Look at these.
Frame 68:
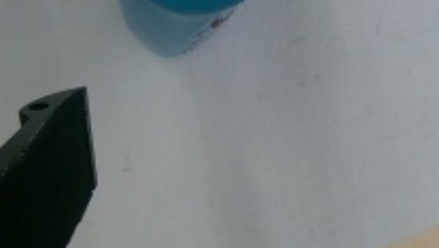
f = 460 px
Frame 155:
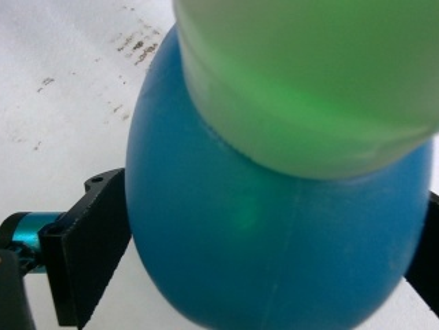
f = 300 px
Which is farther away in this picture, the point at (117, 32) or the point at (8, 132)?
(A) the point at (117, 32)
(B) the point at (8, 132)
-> A
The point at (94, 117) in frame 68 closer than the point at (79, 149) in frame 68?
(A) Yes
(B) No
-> B
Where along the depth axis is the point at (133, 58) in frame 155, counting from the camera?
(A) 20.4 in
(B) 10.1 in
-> B
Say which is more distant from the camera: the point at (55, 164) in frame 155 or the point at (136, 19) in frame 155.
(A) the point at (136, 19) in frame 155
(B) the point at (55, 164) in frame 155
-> A
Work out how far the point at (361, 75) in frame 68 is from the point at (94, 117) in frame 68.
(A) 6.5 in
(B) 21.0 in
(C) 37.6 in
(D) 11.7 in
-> A
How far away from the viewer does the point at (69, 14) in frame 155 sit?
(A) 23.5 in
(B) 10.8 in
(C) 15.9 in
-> B
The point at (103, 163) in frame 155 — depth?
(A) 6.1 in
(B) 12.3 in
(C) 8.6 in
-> C
